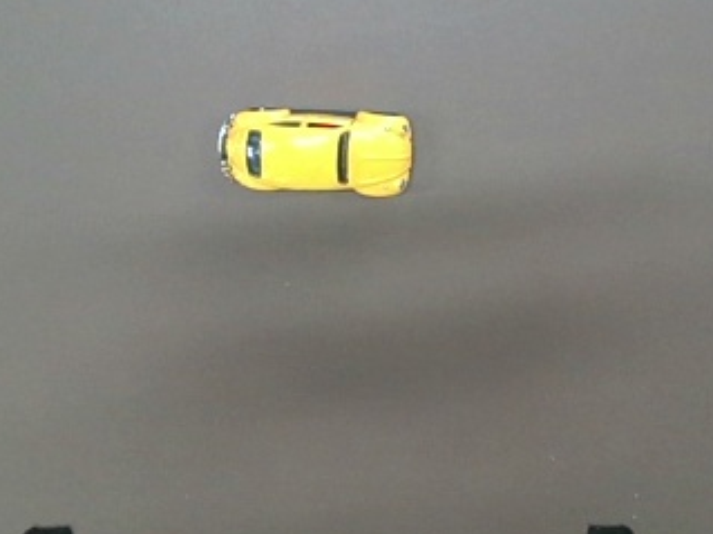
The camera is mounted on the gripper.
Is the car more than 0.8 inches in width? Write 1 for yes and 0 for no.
1

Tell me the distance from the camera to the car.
Its depth is about 18.6 inches.

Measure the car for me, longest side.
It comes to about 4.3 inches.

